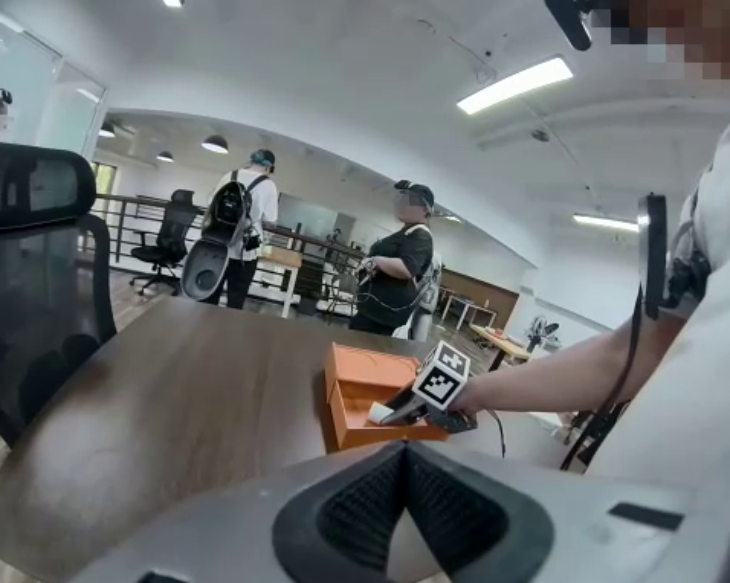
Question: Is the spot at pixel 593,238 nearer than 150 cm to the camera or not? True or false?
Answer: False

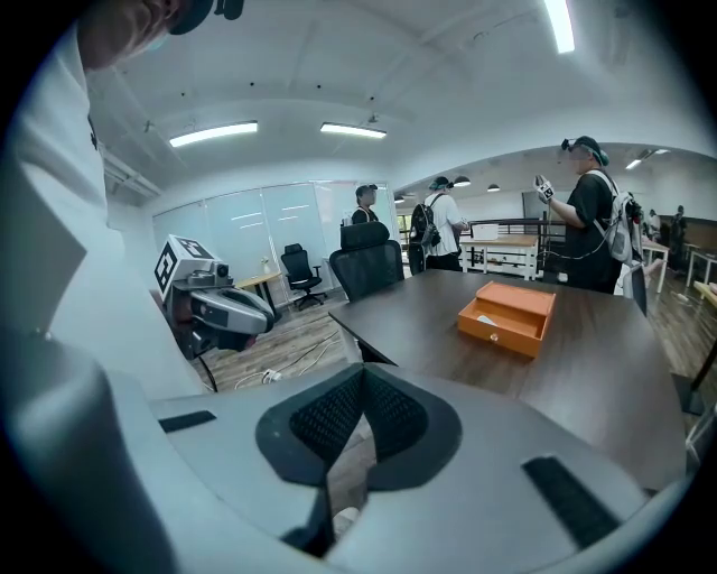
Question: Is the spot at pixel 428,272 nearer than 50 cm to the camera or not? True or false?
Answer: False

